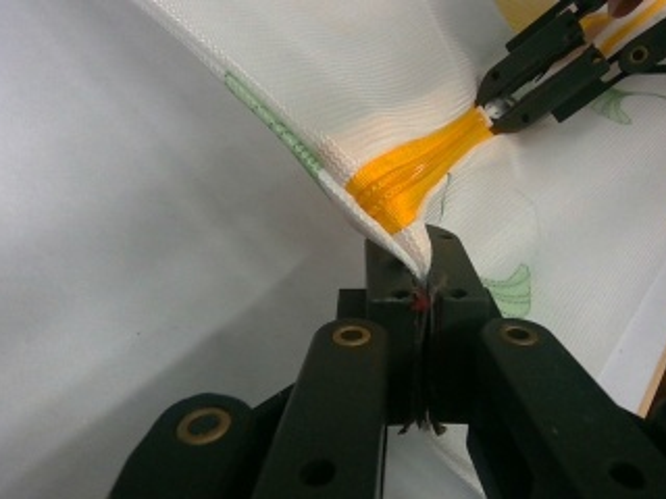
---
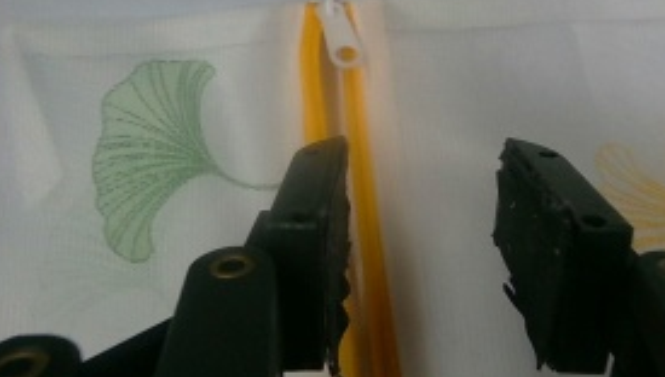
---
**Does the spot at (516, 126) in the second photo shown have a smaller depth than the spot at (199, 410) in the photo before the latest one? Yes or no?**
no

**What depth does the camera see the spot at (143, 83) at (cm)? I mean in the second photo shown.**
15 centimeters

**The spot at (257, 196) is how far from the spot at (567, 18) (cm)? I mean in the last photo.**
11 centimeters

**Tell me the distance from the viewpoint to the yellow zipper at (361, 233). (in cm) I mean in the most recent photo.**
13 centimeters

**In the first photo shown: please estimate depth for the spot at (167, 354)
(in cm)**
12 centimeters

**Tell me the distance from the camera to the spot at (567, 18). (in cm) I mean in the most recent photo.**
15 centimeters

